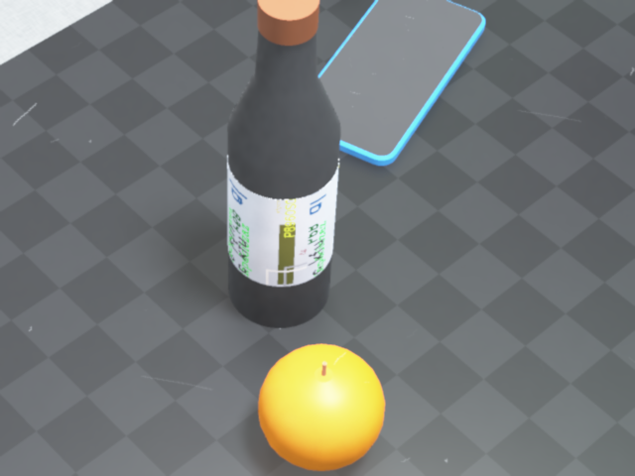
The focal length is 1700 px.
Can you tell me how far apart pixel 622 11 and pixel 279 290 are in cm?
36.1

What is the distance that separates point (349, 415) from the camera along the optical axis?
34.92 inches

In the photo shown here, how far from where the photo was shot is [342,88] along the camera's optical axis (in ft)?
3.608

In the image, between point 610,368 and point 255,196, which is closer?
point 255,196

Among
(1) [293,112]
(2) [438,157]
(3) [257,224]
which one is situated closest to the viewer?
(1) [293,112]

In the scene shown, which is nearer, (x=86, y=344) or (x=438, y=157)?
(x=86, y=344)

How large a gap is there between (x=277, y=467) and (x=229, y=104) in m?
0.273

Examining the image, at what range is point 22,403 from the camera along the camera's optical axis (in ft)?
3.113

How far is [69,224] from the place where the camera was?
3.381 ft

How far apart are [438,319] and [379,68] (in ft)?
0.652

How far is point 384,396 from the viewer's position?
0.961 m

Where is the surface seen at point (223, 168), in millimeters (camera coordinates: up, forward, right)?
(44, 1064, -59)

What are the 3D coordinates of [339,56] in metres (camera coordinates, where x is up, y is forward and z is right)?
(0.120, 1.118, 0.015)

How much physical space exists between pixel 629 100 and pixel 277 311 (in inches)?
11.70

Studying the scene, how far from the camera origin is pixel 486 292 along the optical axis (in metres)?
1.010

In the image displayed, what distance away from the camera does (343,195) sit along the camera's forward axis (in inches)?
41.46

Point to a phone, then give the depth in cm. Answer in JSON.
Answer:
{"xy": [396, 71], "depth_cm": 111.1}

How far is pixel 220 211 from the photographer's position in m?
1.041
